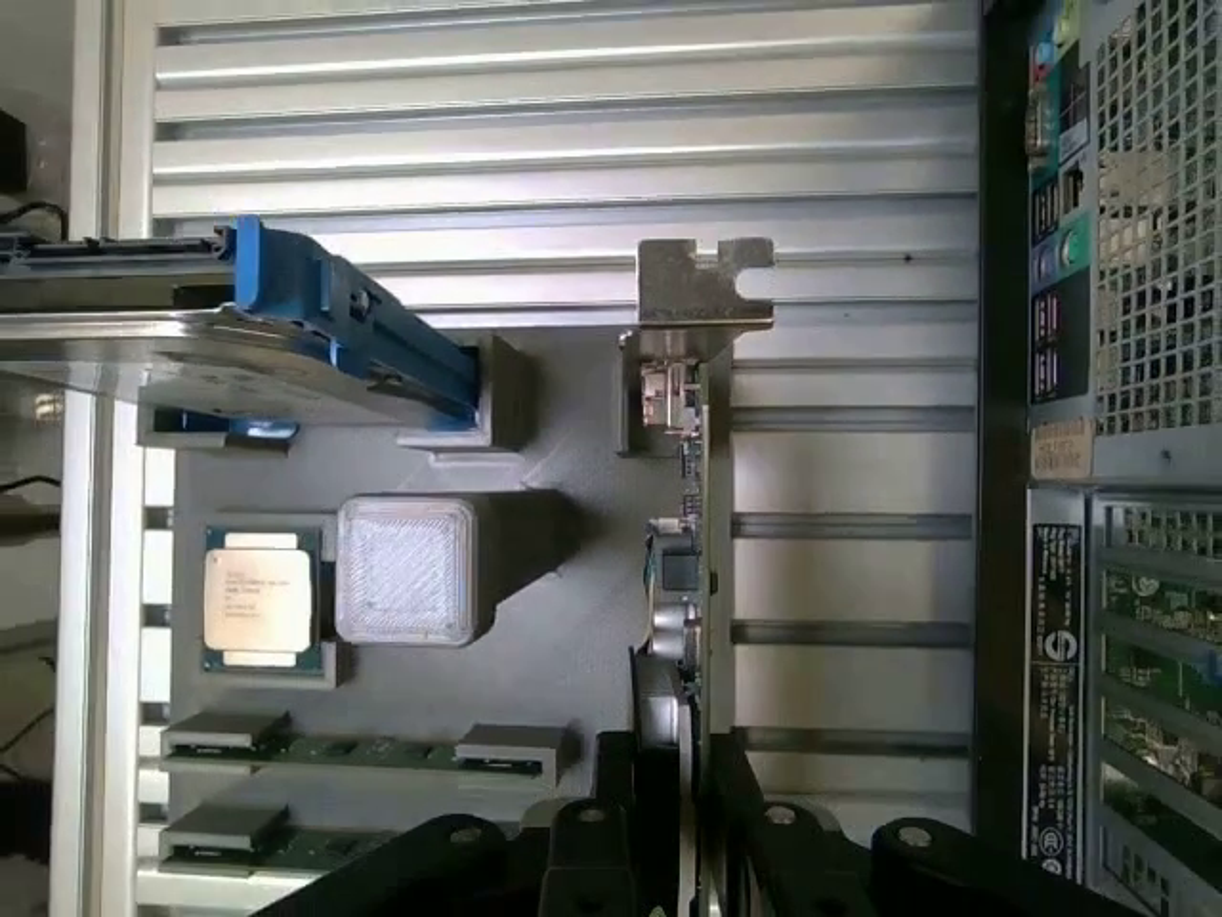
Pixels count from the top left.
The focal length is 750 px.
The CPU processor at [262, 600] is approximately 45 millimetres in width.
